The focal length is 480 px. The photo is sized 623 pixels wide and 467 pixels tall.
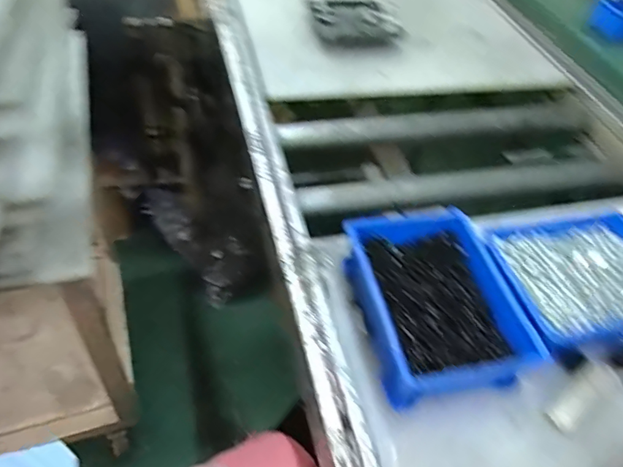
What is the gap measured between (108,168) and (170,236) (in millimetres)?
244

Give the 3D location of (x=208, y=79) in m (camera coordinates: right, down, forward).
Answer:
(-0.247, -0.366, 1.135)

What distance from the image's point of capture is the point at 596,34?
102.2 cm

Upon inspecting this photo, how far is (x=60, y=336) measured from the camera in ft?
3.608

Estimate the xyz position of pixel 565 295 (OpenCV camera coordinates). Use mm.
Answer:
(276, 67, 531)

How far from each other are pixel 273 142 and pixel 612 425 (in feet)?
1.746

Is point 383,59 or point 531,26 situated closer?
point 383,59

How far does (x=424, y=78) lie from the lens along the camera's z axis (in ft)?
2.985

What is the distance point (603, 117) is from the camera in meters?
0.878

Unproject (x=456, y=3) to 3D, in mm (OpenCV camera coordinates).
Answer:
(325, -518, 1089)

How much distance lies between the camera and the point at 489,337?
19.24 inches

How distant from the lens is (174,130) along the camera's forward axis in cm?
116.8

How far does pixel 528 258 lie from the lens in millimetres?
550

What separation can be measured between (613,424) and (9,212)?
1.968 feet

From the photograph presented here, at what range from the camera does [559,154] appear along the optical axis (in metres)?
0.806

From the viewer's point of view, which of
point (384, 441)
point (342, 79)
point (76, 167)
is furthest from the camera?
point (342, 79)

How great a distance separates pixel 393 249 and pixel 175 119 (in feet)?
2.568

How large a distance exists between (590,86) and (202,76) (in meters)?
0.822

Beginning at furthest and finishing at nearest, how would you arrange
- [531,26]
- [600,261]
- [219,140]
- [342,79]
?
[219,140]
[531,26]
[342,79]
[600,261]

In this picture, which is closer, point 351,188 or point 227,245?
point 351,188

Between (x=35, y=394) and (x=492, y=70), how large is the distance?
1.200 meters

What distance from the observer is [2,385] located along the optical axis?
42.02 inches

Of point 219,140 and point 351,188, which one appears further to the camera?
point 219,140
